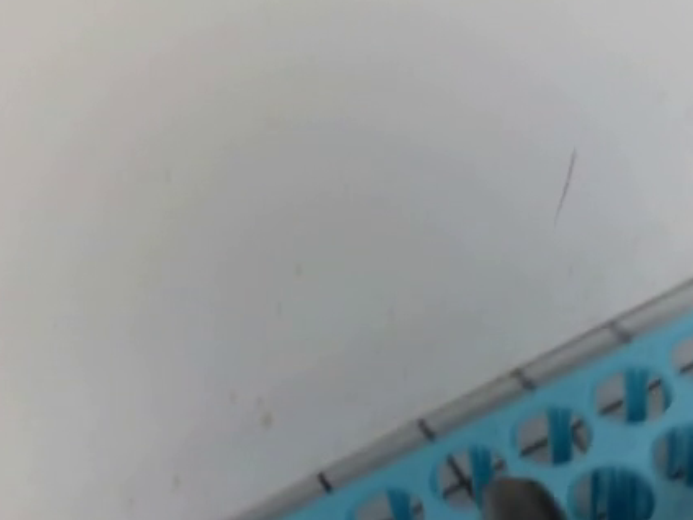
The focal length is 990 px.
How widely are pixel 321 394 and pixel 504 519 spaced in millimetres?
312

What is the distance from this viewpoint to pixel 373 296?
0.397 metres

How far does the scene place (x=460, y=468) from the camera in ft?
1.212

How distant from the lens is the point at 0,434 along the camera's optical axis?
353mm

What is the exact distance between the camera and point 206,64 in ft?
1.066

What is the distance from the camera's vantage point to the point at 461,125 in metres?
0.377

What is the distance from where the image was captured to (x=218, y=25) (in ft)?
1.051

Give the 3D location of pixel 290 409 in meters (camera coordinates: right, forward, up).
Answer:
(-0.023, 0.406, -0.062)

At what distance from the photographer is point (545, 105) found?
39.0 centimetres

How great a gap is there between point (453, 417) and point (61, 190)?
200 millimetres

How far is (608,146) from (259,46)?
0.525 feet

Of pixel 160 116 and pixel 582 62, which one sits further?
pixel 582 62

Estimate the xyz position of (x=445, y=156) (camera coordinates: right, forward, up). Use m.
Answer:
(0.037, 0.380, 0.039)

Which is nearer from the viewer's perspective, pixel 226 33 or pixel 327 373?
pixel 226 33

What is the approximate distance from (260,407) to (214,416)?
1.9 cm

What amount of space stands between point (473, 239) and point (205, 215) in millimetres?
117

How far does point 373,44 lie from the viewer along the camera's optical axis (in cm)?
34.9

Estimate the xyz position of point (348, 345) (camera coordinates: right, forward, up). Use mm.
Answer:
(1, 403, -35)

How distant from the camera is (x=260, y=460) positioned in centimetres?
41.0

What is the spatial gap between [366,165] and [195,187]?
0.066m

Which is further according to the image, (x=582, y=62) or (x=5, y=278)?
(x=582, y=62)
